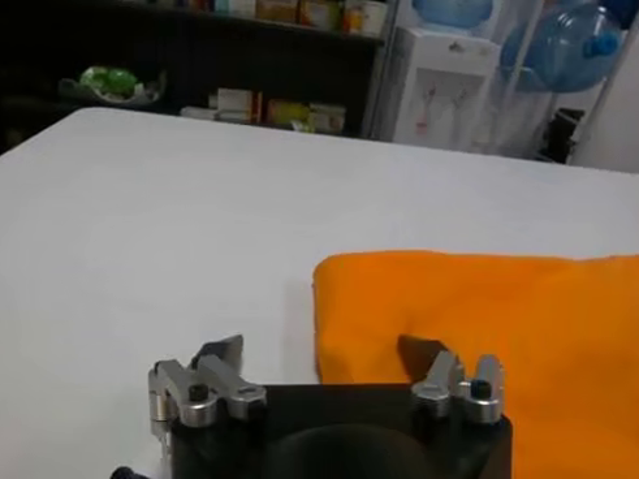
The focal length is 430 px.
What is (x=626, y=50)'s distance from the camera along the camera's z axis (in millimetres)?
1435

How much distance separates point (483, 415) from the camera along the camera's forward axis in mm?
152

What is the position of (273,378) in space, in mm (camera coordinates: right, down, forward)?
(-25, 74, 227)

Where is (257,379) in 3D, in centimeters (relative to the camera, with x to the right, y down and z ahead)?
(-3.3, 7.4, 22.5)

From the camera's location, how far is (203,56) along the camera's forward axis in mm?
1717

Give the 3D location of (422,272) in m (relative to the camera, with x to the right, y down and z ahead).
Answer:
(0.067, 0.022, 0.282)

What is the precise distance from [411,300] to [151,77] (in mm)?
1795

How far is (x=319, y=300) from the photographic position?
0.854ft

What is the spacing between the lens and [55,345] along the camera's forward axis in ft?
0.734

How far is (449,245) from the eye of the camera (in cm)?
37.1

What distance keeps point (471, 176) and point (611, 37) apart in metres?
1.200

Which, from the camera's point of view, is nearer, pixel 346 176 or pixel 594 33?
pixel 346 176

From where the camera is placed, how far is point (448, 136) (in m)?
1.583

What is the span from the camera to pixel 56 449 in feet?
0.584

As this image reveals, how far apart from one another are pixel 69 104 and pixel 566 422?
180.1 centimetres

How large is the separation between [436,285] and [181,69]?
1.756 metres

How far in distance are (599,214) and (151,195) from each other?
0.467 metres

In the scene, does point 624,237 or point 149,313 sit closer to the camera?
point 149,313

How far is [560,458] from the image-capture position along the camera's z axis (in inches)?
7.70

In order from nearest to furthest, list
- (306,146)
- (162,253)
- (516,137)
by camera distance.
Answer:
1. (162,253)
2. (306,146)
3. (516,137)

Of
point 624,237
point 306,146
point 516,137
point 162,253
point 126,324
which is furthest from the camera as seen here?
point 516,137

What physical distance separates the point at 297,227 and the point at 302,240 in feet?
0.063
